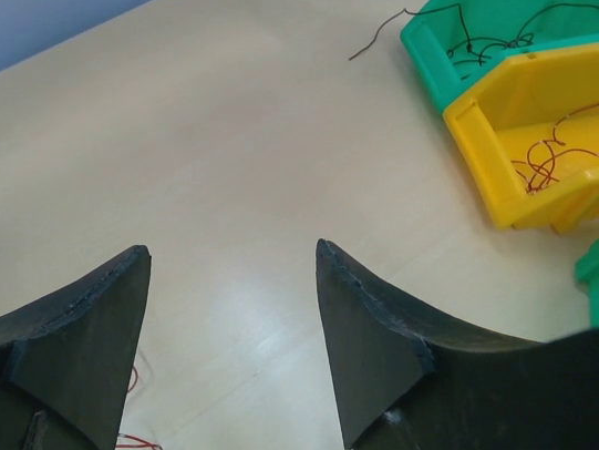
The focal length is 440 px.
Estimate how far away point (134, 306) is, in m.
0.128
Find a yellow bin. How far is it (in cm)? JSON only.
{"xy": [524, 126], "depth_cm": 38.7}
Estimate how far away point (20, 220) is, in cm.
41.5
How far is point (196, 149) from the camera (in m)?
0.435
